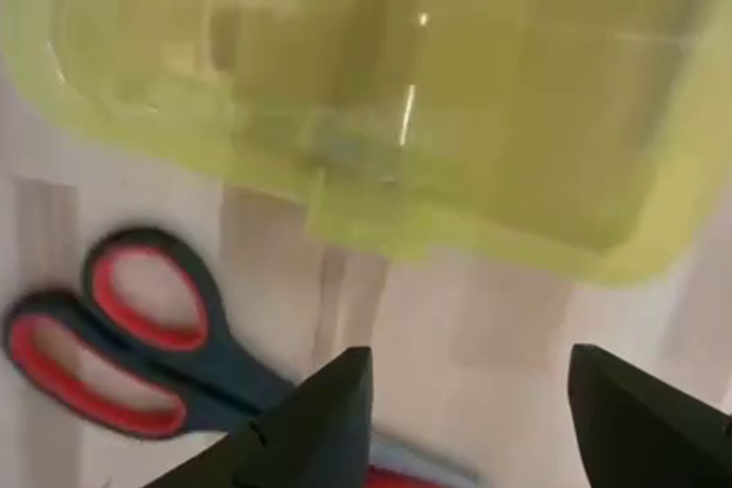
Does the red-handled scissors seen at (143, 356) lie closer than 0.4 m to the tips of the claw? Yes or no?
Yes
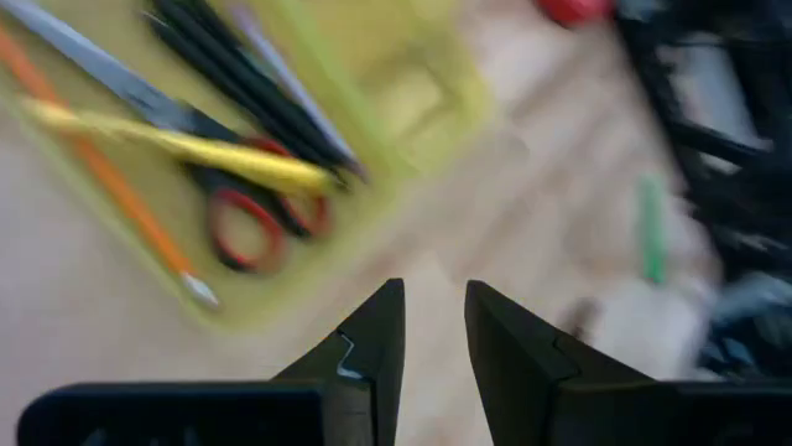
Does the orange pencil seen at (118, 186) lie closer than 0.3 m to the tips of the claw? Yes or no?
Yes
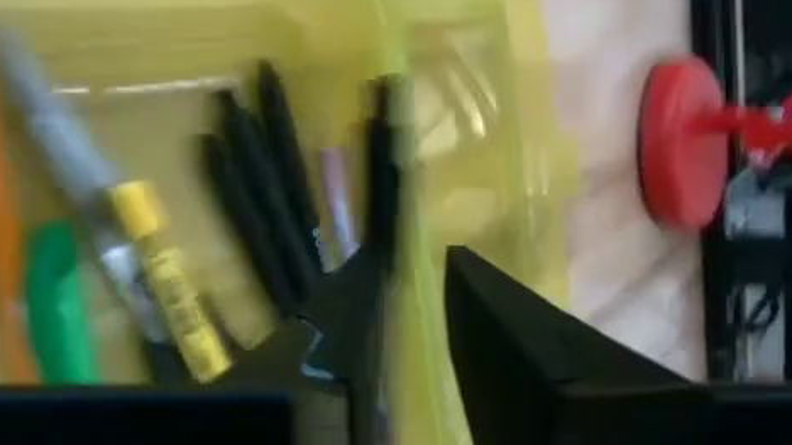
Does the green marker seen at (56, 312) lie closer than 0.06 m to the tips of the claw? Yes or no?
No
